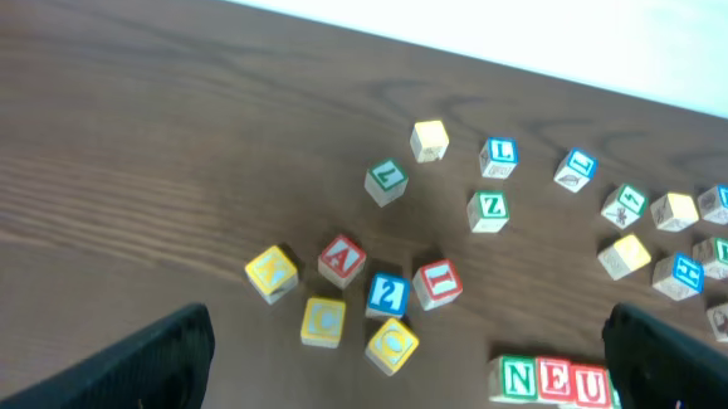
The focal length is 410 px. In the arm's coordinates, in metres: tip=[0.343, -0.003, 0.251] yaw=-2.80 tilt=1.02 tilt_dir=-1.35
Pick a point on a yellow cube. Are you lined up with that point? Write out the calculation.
Yellow cube: pixel (322, 325)
Spot straight below the gripper: (335, 398)
Error right in the image ≈ -0.017 m
Error up in the image ≈ 0.048 m
Image right, in the arm's axes = (cos(yaw), sin(yaw)) = (cos(-2.80), sin(-2.80)) = (-0.942, -0.335)
Image up, in the arm's axes = (-sin(yaw), cos(yaw)) = (0.335, -0.942)
Move = error right × image right + error up × image up = -0.017 × (-0.942, -0.335) + 0.048 × (0.335, -0.942) = (0.032, -0.040) m
Target = tip + move = (0.343, -0.003) + (0.032, -0.040) = (0.375, -0.043) m
Length of the move = √(0.032² + (-0.040)²) = 0.051 m
Lined up (within 0.02 m)? 0.051 ≥ 0.02, so no
